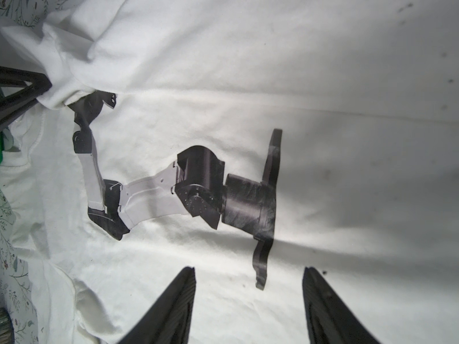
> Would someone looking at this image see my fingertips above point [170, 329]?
yes
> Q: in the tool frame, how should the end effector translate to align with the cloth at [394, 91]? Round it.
right by 8 centimeters, up by 7 centimeters
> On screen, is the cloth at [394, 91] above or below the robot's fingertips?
above
